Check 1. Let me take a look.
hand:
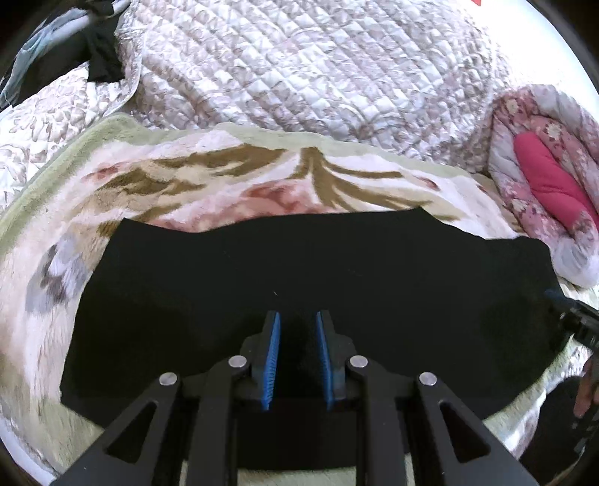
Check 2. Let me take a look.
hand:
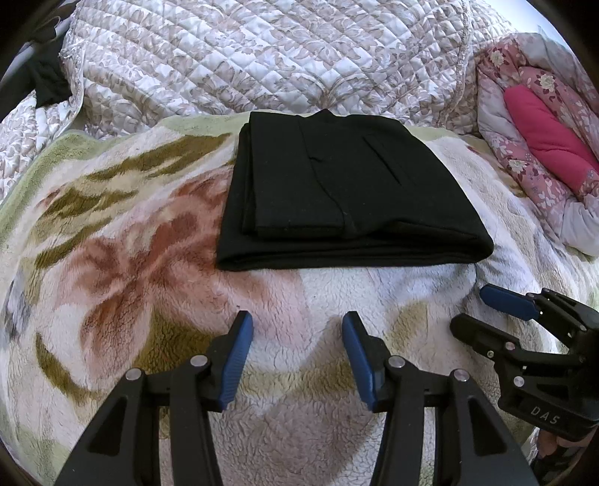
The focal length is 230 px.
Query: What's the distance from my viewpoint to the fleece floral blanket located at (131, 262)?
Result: The fleece floral blanket located at (131, 262) sits about 5.9 inches away.
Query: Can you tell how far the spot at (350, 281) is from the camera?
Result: Roughly 5.6 inches.
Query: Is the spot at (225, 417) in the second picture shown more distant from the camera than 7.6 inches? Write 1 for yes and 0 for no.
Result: 0
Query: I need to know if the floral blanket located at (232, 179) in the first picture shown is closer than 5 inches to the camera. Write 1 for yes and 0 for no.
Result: 0
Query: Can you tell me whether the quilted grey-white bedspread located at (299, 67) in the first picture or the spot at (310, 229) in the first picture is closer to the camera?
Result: That would be the spot at (310, 229) in the first picture.
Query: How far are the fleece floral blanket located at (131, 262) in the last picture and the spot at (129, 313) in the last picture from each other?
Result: Just about 1.9 inches.
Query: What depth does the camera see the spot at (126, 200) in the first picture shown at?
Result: That's 6.9 inches.
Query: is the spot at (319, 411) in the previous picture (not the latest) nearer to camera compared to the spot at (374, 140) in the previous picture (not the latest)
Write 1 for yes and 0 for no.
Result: 1
